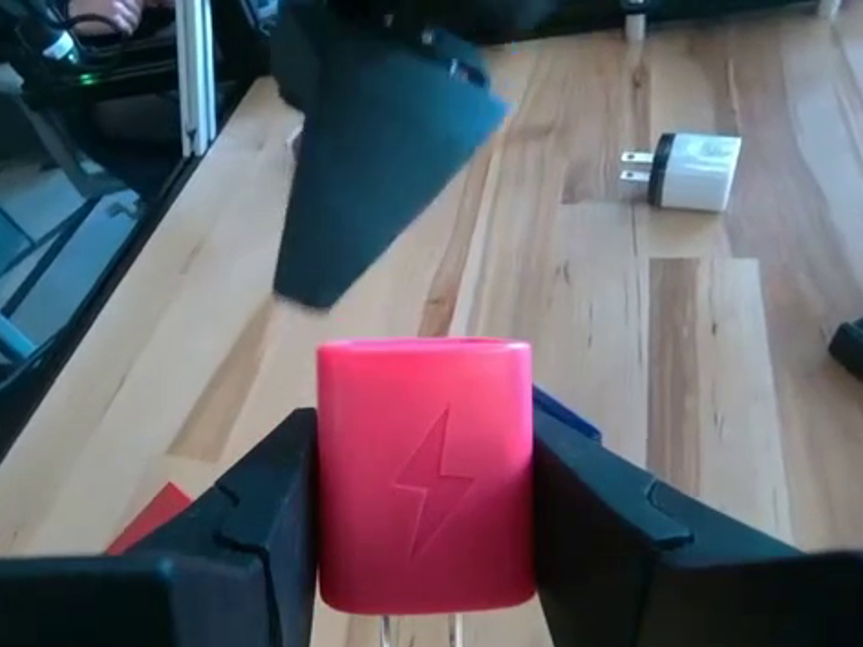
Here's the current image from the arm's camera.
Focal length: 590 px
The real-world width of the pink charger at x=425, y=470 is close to 0.03 metres.
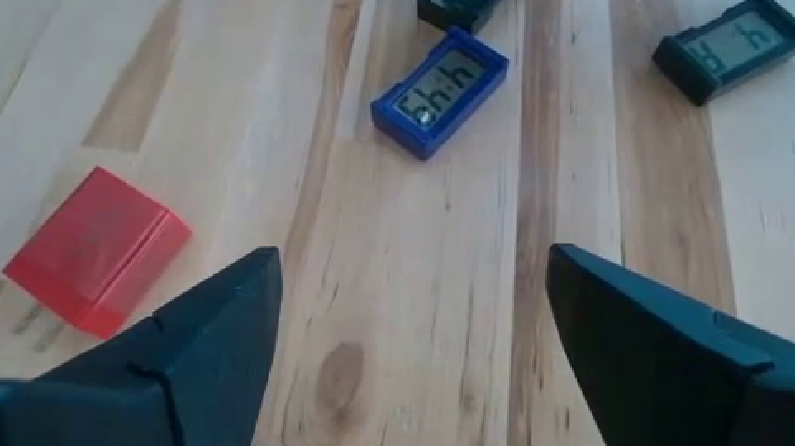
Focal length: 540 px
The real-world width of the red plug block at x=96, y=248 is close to 0.05 metres.
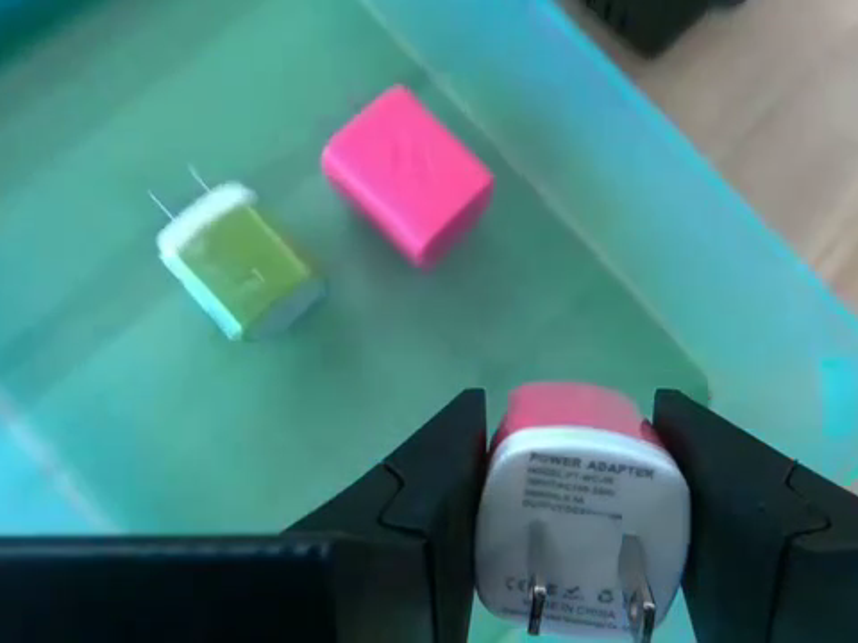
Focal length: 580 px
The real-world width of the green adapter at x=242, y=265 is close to 0.03 metres.
